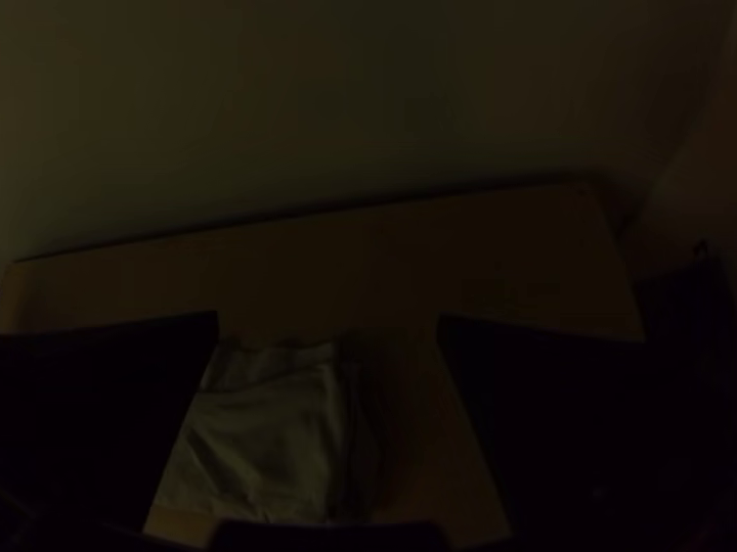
[request] Say which is more distant from the camera: pixel x=528, y=117 or pixel x=274, y=24.
[reply] pixel x=528, y=117
[request] pixel x=563, y=19 further from lens than pixel x=147, y=227
[reply] no
[request] How far is pixel x=257, y=189 from where the picture was taken? Answer in m.
[reply] 0.442
[request] How much distance separates the camera from pixel x=316, y=220? Answer in m.
[reply] 0.449
[request] Say how far pixel x=257, y=189 is from pixel x=274, y=24. Answer in m.
[reply] 0.237
[request] Quick one: depth of pixel x=445, y=203? Answer in m.
[reply] 0.434
